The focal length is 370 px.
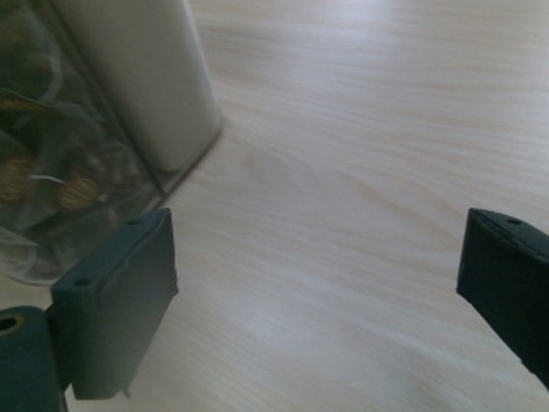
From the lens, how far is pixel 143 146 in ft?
0.571

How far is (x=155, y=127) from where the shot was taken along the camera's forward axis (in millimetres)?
178

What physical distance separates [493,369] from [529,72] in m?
0.190

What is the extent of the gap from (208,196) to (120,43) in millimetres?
84

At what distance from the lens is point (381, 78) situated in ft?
0.807

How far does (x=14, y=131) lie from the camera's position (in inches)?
5.01

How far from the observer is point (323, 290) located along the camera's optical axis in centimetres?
15.9

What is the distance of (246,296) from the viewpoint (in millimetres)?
163

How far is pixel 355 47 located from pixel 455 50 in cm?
6.9

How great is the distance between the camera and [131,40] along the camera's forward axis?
0.152 m

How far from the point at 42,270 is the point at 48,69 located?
0.086 meters

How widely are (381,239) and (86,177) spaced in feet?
0.428

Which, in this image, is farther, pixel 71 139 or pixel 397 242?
pixel 397 242

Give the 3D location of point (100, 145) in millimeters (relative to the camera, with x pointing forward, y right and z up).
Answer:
(154, -71, 25)

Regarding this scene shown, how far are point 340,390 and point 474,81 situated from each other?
202mm

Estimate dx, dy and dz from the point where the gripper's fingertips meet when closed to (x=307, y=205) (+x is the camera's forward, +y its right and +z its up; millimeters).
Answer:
(77, 5, 9)

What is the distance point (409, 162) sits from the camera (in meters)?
0.197

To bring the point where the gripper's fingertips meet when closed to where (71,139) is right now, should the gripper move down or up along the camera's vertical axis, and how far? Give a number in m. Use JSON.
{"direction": "up", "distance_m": 0.034}

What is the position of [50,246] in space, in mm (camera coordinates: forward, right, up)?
(157, -93, -17)

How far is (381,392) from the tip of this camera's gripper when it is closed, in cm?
6.7

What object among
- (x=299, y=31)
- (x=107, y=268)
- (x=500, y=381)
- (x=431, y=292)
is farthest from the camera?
(x=299, y=31)

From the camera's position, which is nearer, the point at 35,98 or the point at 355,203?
the point at 35,98

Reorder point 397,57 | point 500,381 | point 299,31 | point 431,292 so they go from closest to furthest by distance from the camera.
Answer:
point 500,381
point 431,292
point 397,57
point 299,31

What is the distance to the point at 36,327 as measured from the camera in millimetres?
61

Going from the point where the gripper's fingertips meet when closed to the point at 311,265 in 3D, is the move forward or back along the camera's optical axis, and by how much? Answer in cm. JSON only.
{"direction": "forward", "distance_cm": 5.5}

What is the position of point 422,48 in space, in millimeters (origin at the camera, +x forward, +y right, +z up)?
(261, 105, 111)

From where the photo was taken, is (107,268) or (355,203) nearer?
(107,268)
